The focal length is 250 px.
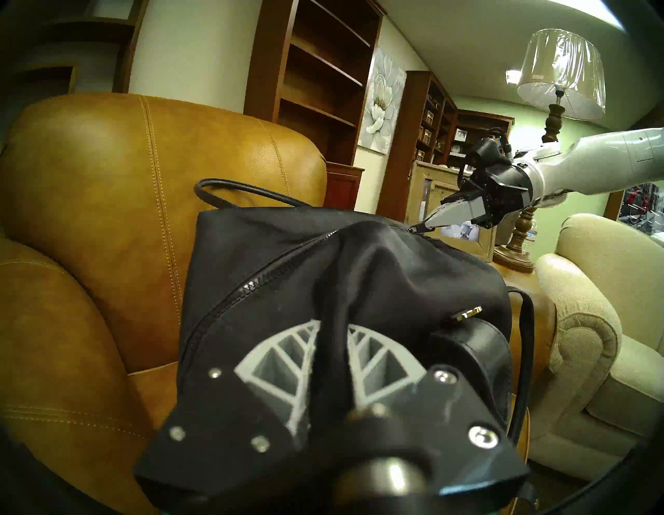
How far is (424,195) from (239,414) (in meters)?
1.168

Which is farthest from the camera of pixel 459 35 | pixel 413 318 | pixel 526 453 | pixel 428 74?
pixel 428 74

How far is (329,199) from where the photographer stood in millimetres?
1924

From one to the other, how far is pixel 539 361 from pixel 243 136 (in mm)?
799

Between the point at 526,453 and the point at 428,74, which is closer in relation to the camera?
the point at 526,453

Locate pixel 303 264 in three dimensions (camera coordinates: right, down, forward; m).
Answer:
(-0.016, 0.005, 0.153)

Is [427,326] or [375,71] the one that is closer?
[427,326]

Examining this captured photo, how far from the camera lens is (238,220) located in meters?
0.182

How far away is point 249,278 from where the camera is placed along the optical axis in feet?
0.468

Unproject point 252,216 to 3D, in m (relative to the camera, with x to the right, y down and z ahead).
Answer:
(-0.059, -0.030, 0.189)

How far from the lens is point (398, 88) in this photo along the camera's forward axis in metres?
2.820

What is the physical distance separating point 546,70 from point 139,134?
1.163 metres

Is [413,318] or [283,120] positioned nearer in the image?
[413,318]

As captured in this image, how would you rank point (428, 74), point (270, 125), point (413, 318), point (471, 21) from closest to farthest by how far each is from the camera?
point (413, 318)
point (270, 125)
point (471, 21)
point (428, 74)

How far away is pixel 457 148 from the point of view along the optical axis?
4052 millimetres

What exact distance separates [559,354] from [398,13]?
9.984ft

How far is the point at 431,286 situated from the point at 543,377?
813mm

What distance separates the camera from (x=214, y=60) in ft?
4.056

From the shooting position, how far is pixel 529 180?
12.60 inches

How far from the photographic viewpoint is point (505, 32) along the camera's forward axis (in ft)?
5.912

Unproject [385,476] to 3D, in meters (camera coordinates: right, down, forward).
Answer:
(0.011, 0.044, 0.044)

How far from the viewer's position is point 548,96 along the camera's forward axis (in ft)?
2.451

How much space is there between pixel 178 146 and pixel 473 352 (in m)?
0.521
